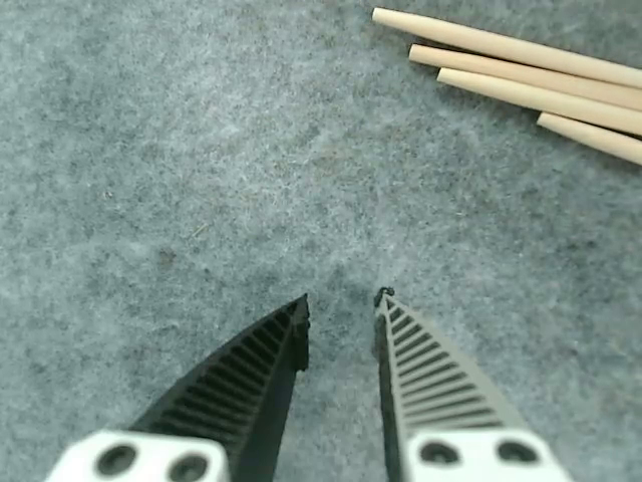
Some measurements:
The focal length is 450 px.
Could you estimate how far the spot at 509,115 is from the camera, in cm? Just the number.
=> 12.9
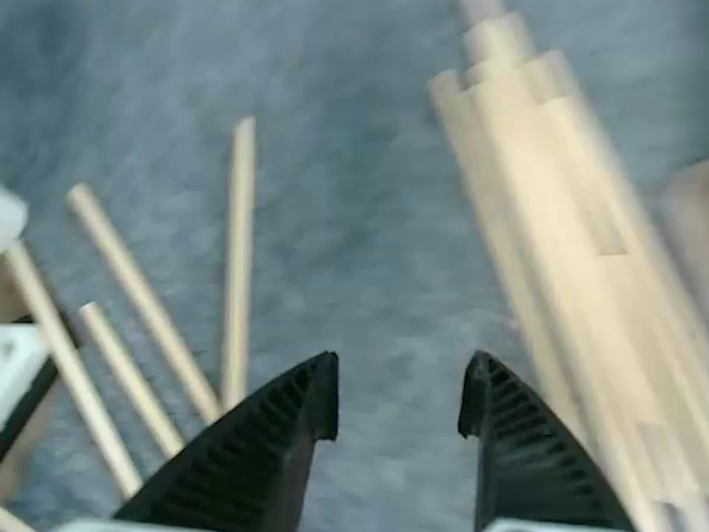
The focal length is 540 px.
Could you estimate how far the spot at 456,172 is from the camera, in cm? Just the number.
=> 20.6
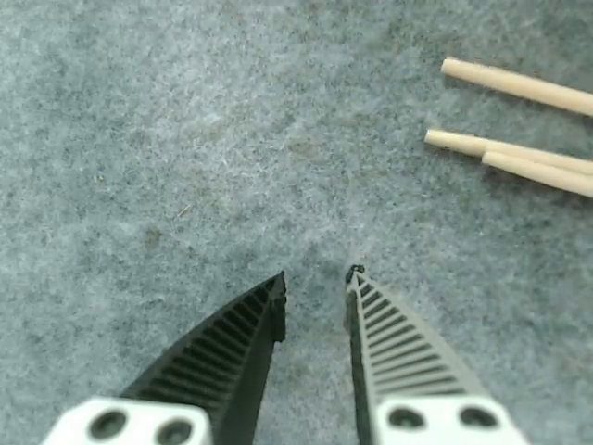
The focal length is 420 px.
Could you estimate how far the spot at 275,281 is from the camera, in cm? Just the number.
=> 12.3
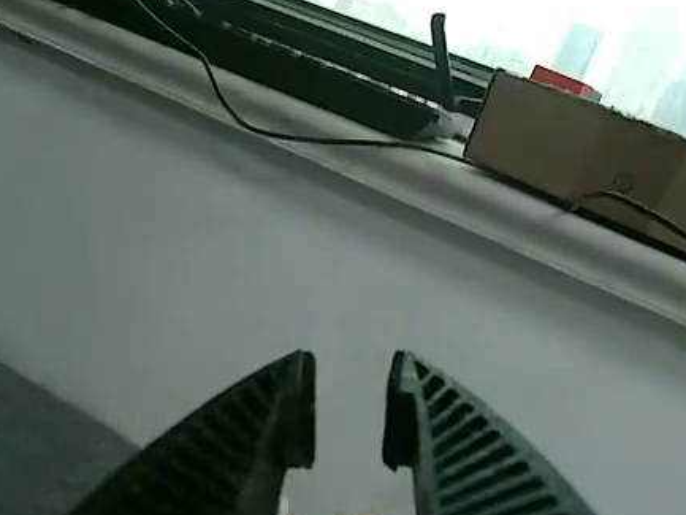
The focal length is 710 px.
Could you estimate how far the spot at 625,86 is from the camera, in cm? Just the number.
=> 67.9
